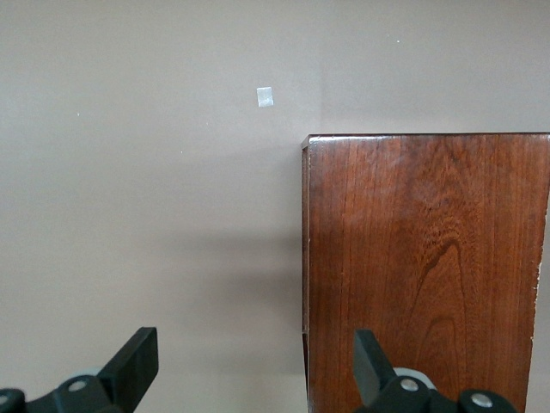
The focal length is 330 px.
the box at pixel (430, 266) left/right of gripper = right
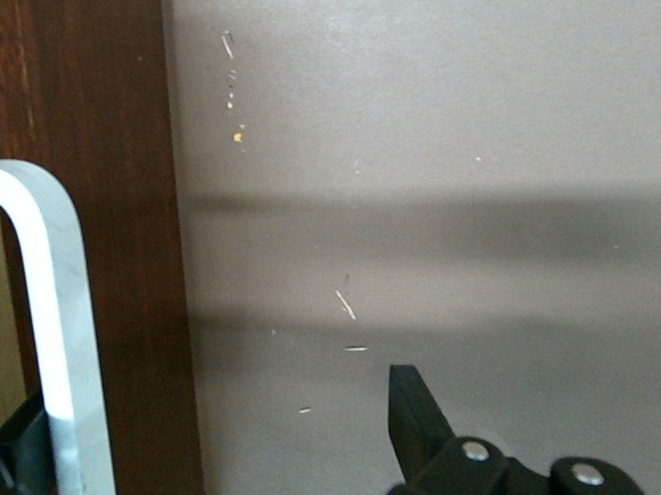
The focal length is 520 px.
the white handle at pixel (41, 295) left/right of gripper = left
